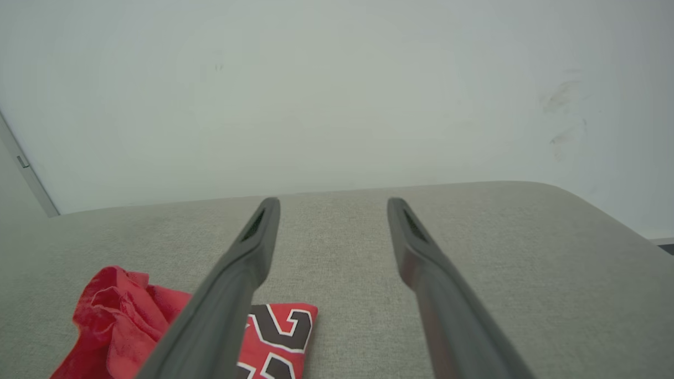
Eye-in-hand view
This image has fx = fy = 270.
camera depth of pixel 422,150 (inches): 26
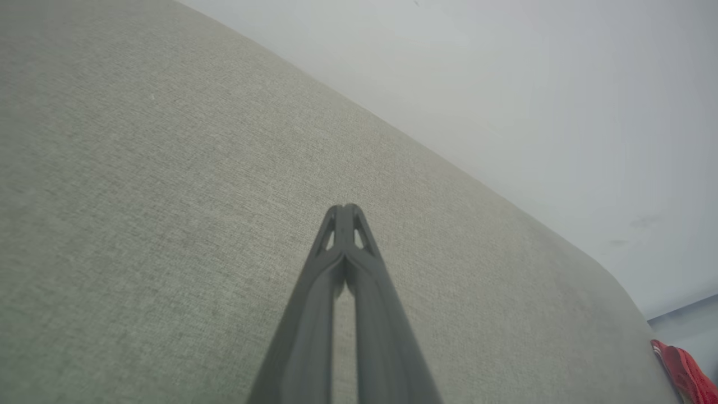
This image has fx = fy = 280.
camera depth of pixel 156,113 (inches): 8
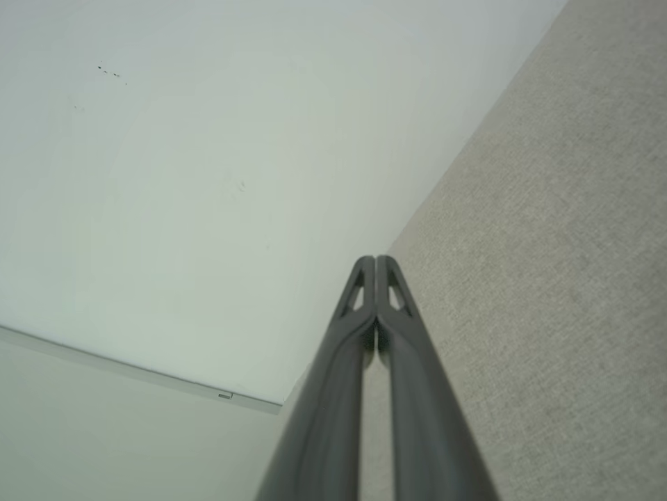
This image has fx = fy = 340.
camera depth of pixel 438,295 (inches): 11
